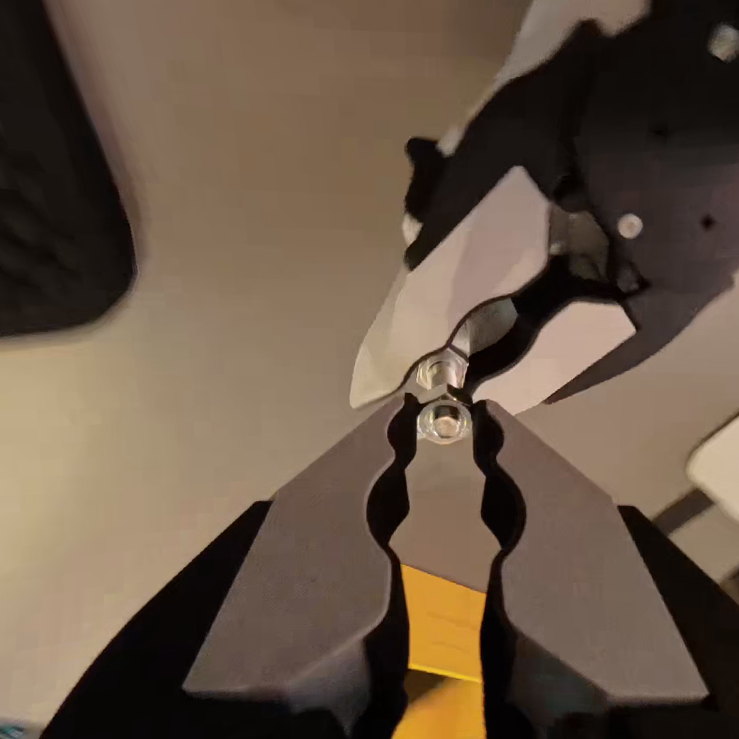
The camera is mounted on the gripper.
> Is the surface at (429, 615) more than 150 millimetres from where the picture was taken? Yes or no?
Yes.
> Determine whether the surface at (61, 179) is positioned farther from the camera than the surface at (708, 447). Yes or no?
No.
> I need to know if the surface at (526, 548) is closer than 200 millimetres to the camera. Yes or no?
Yes.
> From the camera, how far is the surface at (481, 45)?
It's roughly 234 millimetres from the lens.
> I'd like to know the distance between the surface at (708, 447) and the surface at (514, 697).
Somewhere around 395 millimetres.
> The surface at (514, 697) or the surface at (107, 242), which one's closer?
The surface at (514, 697) sits closer.
